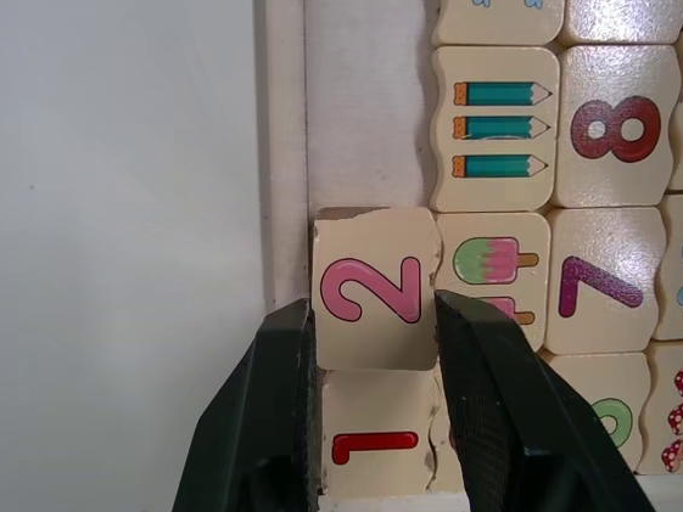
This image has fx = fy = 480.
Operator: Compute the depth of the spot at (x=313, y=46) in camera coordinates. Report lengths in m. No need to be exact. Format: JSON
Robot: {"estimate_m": 0.10}
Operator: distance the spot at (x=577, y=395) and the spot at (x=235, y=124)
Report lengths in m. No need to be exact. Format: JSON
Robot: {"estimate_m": 0.08}
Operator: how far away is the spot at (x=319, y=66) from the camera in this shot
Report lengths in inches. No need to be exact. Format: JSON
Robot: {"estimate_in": 4}
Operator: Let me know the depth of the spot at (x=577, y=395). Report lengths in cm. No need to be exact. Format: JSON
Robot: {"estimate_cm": 7}
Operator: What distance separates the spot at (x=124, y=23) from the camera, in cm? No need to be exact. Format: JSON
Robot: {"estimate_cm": 10}
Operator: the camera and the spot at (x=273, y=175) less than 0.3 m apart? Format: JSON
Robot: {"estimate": true}
